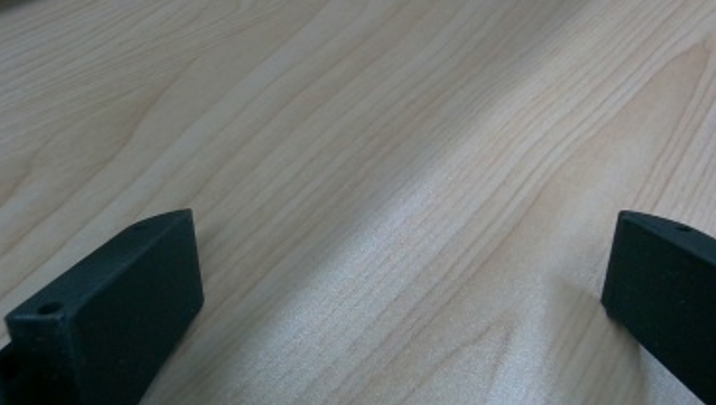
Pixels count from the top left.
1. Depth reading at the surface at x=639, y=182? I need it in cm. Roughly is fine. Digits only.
15
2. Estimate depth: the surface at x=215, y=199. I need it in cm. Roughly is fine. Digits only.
15
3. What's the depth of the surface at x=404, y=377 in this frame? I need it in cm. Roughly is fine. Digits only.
12
